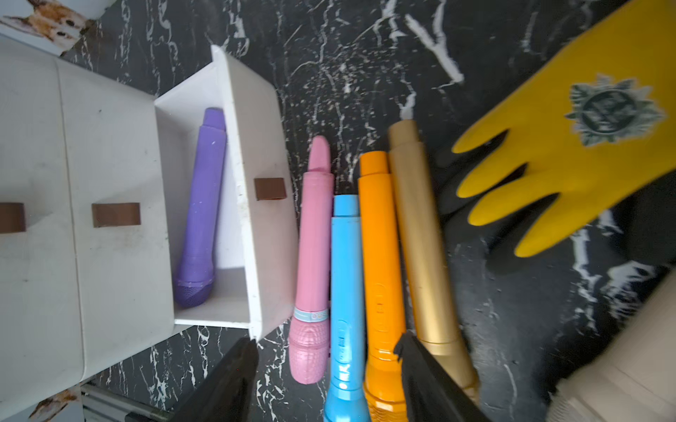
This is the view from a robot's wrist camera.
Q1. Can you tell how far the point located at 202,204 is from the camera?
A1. Looks like 29.9 centimetres.

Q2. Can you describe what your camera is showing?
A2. On a dark marbled surface, pink, blue, orange and gold stick-shaped objects lie side by side between a white drawer unit, whose open drawer holds a purple one, and a yellow glove, with my dark gripper fingers at the bottom edge.

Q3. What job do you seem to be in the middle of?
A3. I seem to be putting the colourful stick-shaped objects away in the open white drawer, or taking them out of it.

